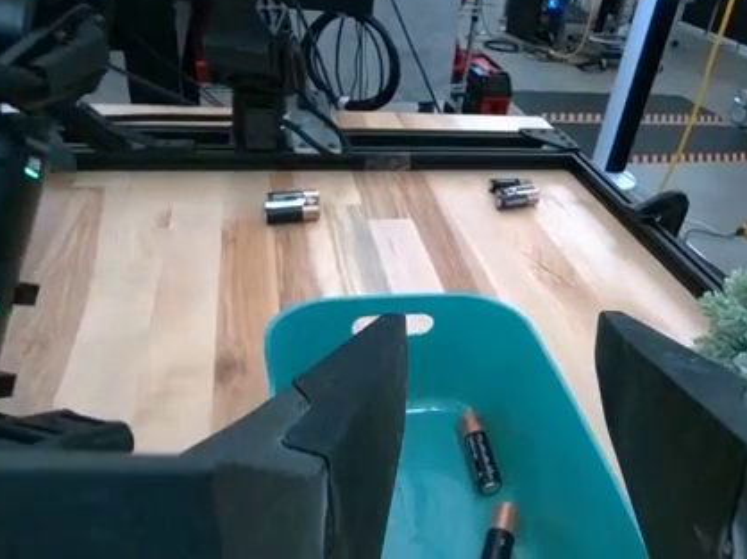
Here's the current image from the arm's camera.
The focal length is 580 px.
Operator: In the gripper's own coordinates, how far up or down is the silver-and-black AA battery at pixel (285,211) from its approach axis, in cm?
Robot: In the gripper frame, the vertical correction needed to align with the silver-and-black AA battery at pixel (285,211) is 10.4 cm down.
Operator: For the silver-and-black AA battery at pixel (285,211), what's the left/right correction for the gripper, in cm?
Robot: Compared with the fingertips, the silver-and-black AA battery at pixel (285,211) sits off to the side by 15.3 cm to the left.
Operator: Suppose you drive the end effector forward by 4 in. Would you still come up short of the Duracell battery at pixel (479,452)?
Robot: Yes.
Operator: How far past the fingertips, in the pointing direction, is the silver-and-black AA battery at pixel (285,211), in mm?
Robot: The fingertips would come level with the silver-and-black AA battery at pixel (285,211) after a forward move of 405 mm.
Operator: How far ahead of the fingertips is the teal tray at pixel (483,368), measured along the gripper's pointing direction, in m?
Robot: The axial distance from the jaws to the teal tray at pixel (483,368) is 0.204 m.
